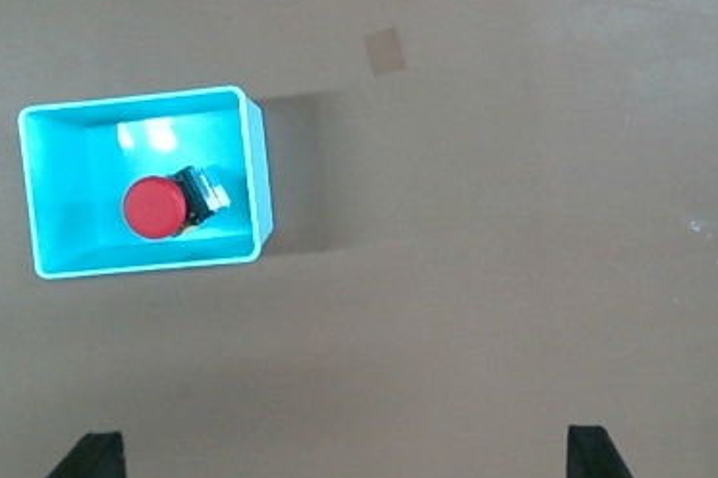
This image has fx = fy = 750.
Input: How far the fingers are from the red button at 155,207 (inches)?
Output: 12.6 in in a straight line.
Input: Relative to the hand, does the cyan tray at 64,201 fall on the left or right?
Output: Going by the photo, left.
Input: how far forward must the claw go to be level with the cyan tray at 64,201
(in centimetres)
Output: 33.3 cm along the approach axis.
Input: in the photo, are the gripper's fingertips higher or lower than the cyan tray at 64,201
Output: The gripper's fingertips are lower in the photo.
